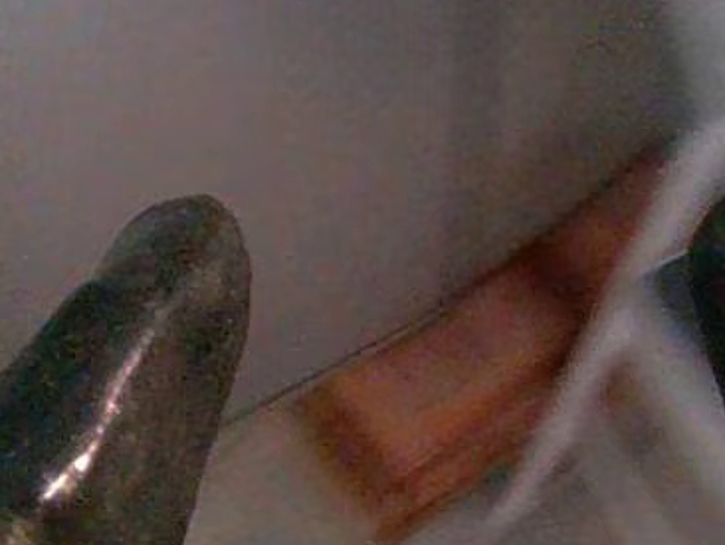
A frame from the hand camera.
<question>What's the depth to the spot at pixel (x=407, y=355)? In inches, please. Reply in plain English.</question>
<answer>The range from the camera to the spot at pixel (x=407, y=355) is 31.7 inches.</answer>
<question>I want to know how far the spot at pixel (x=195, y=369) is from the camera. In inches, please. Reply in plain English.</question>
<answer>From the viewpoint of this photo, the spot at pixel (x=195, y=369) is 3.2 inches away.</answer>
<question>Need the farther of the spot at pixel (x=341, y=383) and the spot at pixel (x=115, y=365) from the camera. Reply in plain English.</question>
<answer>Depth comparison of the spot at pixel (x=341, y=383) and the spot at pixel (x=115, y=365): the farther is the spot at pixel (x=341, y=383).</answer>
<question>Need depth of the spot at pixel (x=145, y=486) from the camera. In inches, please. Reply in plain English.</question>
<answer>The spot at pixel (x=145, y=486) lies at roughly 2.7 inches from the camera.</answer>
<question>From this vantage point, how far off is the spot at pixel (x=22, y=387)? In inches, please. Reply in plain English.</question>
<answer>The depth of the spot at pixel (x=22, y=387) is 2.6 inches.</answer>
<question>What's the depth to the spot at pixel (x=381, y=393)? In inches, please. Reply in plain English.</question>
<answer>The depth of the spot at pixel (x=381, y=393) is 32.6 inches.</answer>
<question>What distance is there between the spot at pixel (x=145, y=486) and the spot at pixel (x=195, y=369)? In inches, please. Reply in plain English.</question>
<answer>The distance from the spot at pixel (x=145, y=486) to the spot at pixel (x=195, y=369) is 0.6 inches.</answer>
